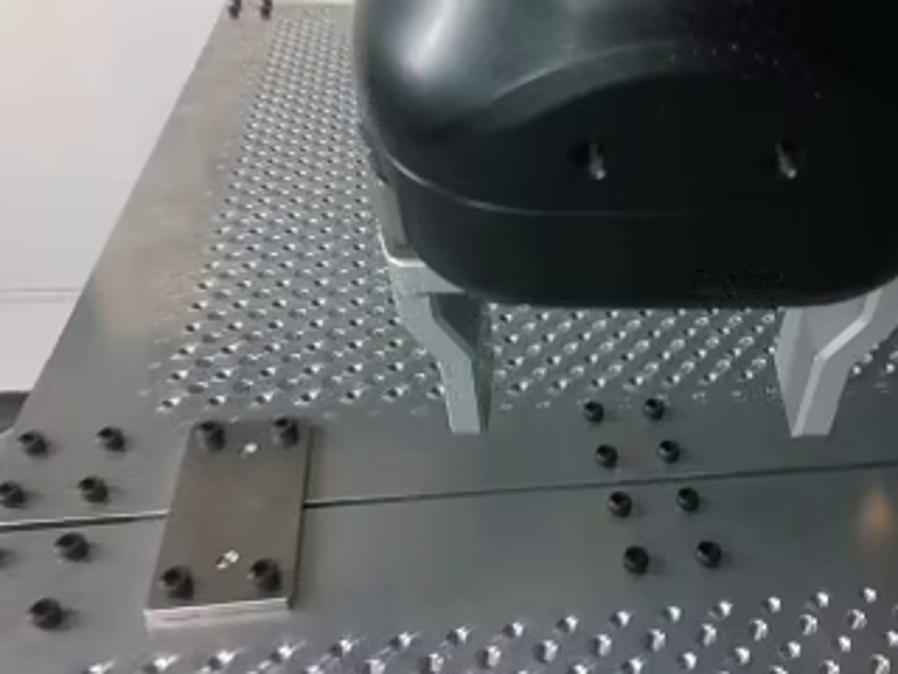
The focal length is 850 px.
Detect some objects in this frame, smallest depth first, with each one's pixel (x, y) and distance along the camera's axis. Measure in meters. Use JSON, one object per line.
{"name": "black bolt", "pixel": [46, 613], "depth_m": 0.298}
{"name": "black bolt", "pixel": [175, 582], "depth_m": 0.304}
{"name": "black bolt", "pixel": [265, 577], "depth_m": 0.310}
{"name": "black bolt", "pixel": [71, 546], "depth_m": 0.319}
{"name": "black bolt", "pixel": [635, 560], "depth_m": 0.336}
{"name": "black bolt", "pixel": [711, 554], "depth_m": 0.341}
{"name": "black bolt", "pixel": [94, 490], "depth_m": 0.341}
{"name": "black bolt", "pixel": [618, 504], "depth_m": 0.358}
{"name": "black bolt", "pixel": [32, 442], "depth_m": 0.358}
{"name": "black bolt", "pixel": [688, 501], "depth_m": 0.364}
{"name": "black bolt", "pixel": [110, 439], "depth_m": 0.364}
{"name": "black bolt", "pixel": [211, 433], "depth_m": 0.364}
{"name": "black bolt", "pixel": [284, 431], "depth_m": 0.371}

